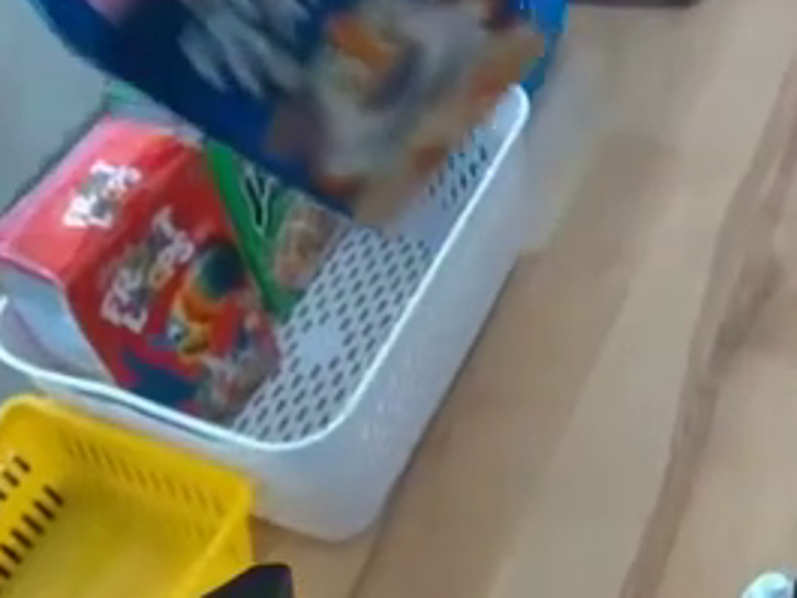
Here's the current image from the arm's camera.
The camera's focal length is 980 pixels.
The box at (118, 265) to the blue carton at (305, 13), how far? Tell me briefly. Roughly 13.7 cm in a straight line.
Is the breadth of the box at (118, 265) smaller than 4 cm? No.
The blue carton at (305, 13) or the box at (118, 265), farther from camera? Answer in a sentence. The box is further away.
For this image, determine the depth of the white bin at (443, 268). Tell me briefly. Roughly 35.1 cm from the viewpoint.
